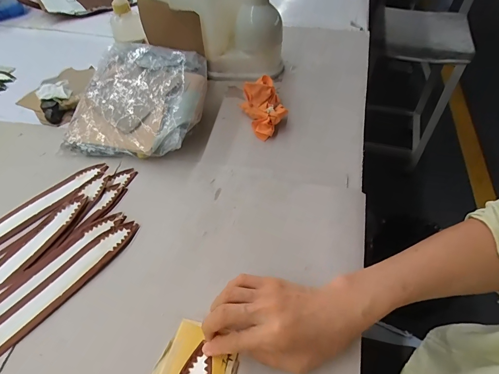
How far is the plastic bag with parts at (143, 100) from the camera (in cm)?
51.7
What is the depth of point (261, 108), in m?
0.468
